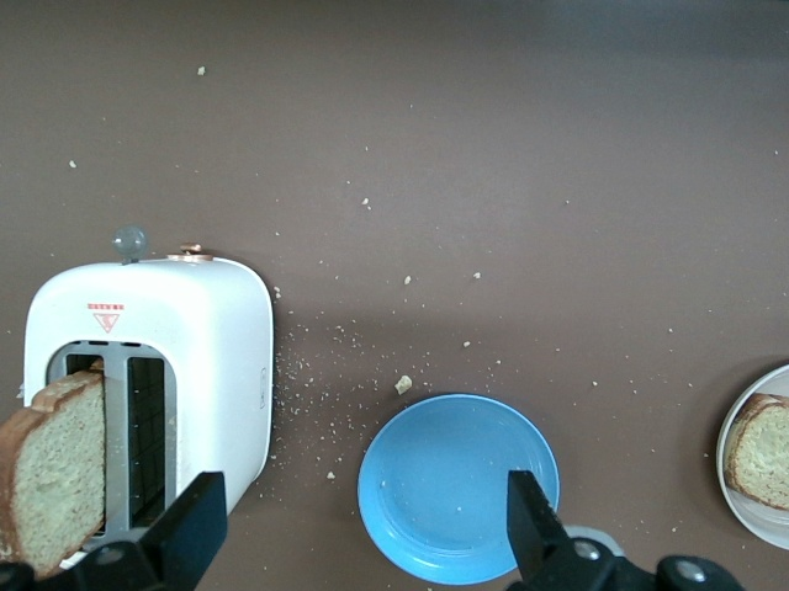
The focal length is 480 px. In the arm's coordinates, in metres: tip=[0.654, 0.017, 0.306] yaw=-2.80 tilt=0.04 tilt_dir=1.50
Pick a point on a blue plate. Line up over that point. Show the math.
Blue plate: at (455, 485)
Where the gripper would land: (393, 325)
Offset right in the picture ≈ 0.059 m
Offset up in the picture ≈ -0.165 m
Picture right, in the arm's axes = (cos(yaw), sin(yaw)) = (cos(-2.80), sin(-2.80)) = (-0.942, -0.335)
Picture up, in the arm's axes = (-sin(yaw), cos(yaw)) = (0.335, -0.942)
Move = offset right · picture right + offset up · picture up = 0.059 · (-0.942, -0.335) + (-0.165) · (0.335, -0.942) = (-0.111, 0.136) m
Target = tip + move = (0.654, 0.017) + (-0.111, 0.136) = (0.543, 0.153) m
Distance to move = √((-0.111)² + 0.136²) = 0.176 m
Lined up before moving (within 0.02 m)? 0.176 ≥ 0.02, so no
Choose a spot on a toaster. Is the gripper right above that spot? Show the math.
Toaster: at (185, 356)
Where the gripper would land: (393, 325)
Offset right in the picture ≈ -0.133 m
Offset up in the picture ≈ 0.010 m, ignoring height (the point only appears below the landing spot because of the viewpoint)
Picture right, in the arm's axes = (cos(yaw), sin(yaw)) = (cos(-2.80), sin(-2.80)) = (-0.942, -0.335)
Picture up, in the arm's axes = (-sin(yaw), cos(yaw)) = (0.335, -0.942)
Move = offset right · picture right + offset up · picture up = -0.133 · (-0.942, -0.335) + 0.010 · (0.335, -0.942) = (0.129, 0.035) m
Target = tip + move = (0.654, 0.017) + (0.129, 0.035) = (0.783, 0.052) m
Distance to move = √(0.129² + 0.035²) = 0.134 m
Lined up (within 0.02 m)? 0.134 ≥ 0.02, so no
